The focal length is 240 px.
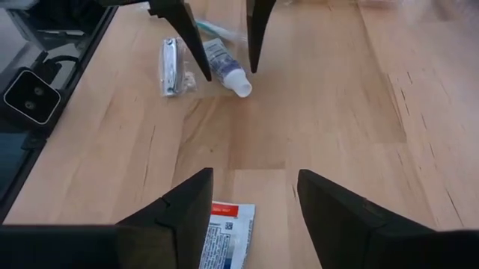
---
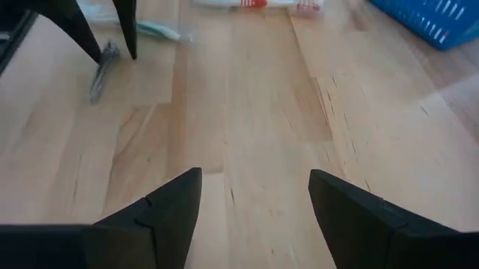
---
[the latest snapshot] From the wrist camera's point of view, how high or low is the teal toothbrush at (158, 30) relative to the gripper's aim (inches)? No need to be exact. 3 up
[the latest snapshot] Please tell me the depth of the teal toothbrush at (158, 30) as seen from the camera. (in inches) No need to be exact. 11
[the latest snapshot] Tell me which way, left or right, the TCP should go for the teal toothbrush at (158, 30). left
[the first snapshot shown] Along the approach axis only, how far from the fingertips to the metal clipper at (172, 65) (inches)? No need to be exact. 7
